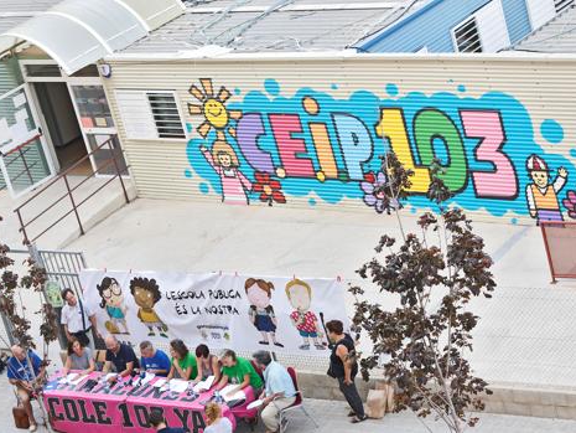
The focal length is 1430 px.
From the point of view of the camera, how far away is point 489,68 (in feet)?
73.5

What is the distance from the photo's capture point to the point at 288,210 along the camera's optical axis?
2569cm

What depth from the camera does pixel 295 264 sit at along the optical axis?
23.5 meters

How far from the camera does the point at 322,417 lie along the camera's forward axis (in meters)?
19.0

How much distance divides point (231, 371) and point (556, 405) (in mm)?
4257

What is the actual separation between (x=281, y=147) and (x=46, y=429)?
7229 mm

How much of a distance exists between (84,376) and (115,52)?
8.49 m

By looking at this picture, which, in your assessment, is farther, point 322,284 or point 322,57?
point 322,57

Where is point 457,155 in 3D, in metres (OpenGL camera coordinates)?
(2.77, 0.99, -23.28)

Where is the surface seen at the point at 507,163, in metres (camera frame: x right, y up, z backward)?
(3.51, 0.85, -22.85)

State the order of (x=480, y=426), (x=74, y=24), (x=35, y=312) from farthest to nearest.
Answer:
(x=74, y=24)
(x=35, y=312)
(x=480, y=426)

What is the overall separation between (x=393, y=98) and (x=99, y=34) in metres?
6.36

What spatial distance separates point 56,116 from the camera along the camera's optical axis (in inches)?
1169

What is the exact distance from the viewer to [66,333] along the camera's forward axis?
21.2 meters

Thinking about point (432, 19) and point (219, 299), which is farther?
point (432, 19)

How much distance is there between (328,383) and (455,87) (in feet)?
19.7

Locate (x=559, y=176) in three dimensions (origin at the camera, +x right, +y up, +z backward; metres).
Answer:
(4.26, 0.62, -22.44)

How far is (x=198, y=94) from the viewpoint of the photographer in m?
25.8

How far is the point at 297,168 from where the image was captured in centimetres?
2519

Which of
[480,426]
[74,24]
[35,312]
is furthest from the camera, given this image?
[74,24]

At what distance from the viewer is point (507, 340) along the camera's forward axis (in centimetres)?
1927

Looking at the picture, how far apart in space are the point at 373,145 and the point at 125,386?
677 centimetres
